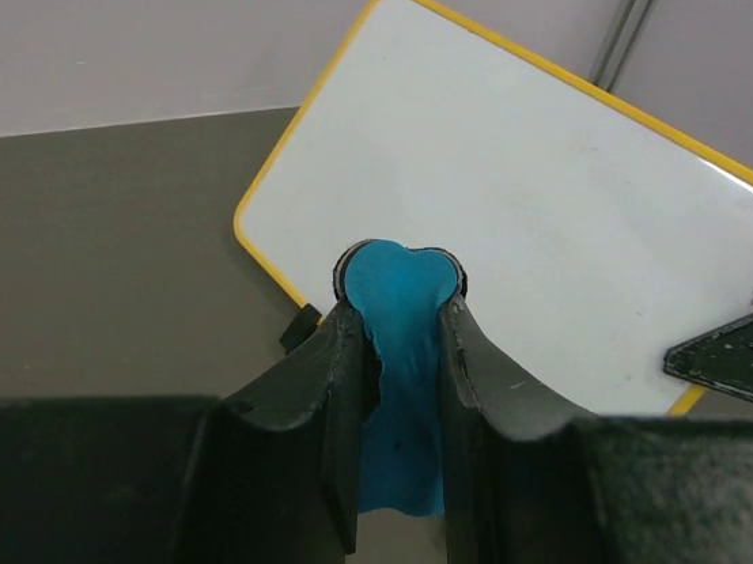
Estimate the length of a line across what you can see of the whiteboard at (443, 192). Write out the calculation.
True span ~ 28.2 cm
Endpoints: (298, 115), (702, 331)
Span in the image = sqrt((702 - 298)**2 + (331 - 115)**2) = 458 px
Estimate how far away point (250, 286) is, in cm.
39.0
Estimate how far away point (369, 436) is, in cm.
13.2
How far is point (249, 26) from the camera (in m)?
0.500
